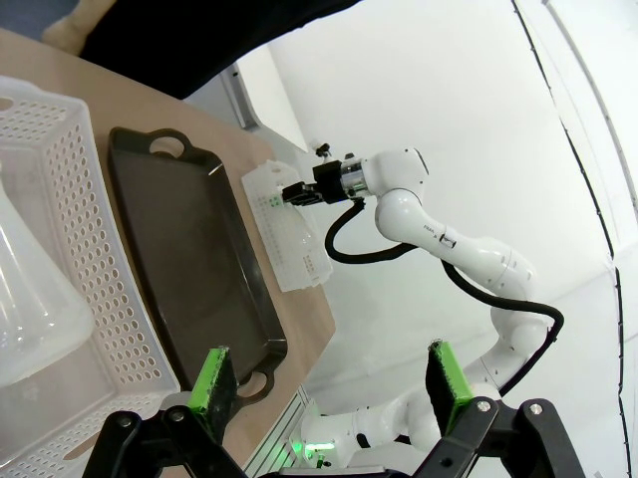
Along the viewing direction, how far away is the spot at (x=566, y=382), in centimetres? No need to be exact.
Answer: ~149 centimetres
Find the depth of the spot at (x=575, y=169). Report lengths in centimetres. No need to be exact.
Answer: ~136 centimetres
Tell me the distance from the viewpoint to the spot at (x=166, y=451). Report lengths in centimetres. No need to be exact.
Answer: ~9 centimetres
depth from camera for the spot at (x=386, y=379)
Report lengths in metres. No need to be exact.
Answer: ~1.76 metres
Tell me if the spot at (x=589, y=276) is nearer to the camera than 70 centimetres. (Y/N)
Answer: N
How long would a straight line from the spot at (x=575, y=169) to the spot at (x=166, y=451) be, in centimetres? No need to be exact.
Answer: ~182 centimetres
